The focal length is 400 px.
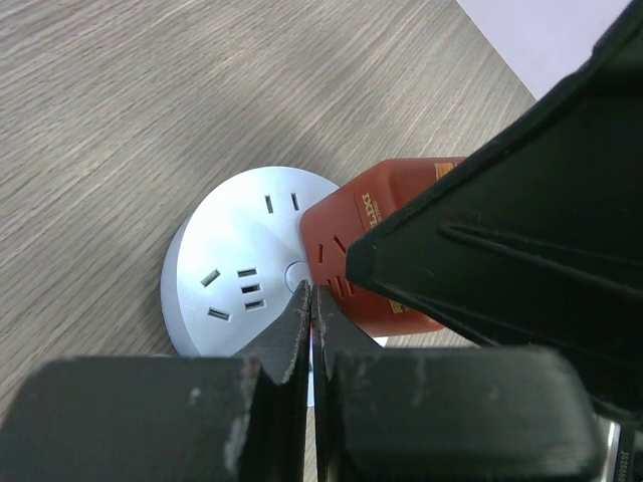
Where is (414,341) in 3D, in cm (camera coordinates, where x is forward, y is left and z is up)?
(22.2, -5.2, -5.6)

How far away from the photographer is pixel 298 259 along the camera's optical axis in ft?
0.52

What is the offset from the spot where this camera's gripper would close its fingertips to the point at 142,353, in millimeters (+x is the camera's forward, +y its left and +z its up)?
(7, 68, -26)

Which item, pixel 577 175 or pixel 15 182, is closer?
pixel 577 175

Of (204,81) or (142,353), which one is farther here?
(204,81)

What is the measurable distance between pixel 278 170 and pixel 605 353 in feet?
0.42

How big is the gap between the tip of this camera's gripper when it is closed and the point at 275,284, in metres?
0.01

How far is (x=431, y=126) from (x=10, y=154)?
0.782 ft

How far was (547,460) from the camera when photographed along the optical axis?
3.0 centimetres

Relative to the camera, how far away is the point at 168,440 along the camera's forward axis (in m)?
0.03

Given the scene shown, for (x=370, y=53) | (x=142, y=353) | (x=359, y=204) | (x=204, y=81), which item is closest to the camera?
(x=359, y=204)

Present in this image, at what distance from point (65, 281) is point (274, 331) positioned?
0.336ft

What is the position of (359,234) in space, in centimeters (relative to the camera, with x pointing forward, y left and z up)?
(13.4, -1.2, 0.3)

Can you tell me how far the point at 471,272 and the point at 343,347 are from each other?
0.04 m

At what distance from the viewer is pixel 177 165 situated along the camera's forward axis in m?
0.18

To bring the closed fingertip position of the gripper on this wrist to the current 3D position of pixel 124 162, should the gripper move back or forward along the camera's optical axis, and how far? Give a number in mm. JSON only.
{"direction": "forward", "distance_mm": 22}

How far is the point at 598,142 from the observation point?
72 mm

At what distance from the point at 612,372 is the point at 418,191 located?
6.9cm

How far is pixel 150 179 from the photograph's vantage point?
0.17m

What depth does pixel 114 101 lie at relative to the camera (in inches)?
6.90

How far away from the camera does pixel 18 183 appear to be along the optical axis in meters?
0.15

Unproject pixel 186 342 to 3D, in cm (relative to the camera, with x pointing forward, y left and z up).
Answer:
(14.1, 4.9, -3.6)

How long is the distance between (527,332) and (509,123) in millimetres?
288

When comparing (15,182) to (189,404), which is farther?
(15,182)

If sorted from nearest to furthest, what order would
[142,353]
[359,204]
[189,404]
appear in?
[189,404], [359,204], [142,353]

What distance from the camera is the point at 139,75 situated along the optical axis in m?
0.18

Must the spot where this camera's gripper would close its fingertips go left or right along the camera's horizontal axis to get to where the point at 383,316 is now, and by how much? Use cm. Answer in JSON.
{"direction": "right", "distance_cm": 2.3}
